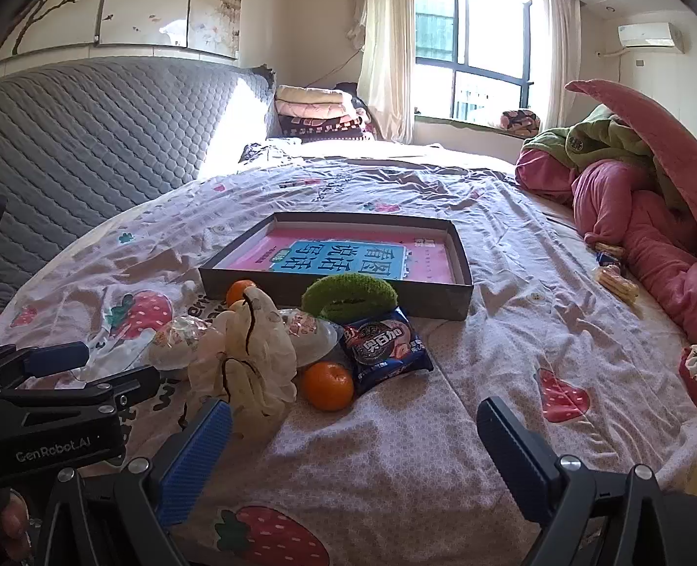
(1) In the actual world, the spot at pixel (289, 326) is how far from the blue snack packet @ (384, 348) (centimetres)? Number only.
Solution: 7.5
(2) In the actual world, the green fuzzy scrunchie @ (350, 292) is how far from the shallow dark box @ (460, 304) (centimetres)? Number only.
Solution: 11.5
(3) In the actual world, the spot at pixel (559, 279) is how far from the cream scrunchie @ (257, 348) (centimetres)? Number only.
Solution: 41.8
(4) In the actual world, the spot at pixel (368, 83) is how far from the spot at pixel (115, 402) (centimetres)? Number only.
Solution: 290.9
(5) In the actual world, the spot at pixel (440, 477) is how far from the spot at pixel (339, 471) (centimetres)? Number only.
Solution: 6.3
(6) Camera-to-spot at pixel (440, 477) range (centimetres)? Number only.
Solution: 15.0
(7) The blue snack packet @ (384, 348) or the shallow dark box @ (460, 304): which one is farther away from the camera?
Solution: shallow dark box
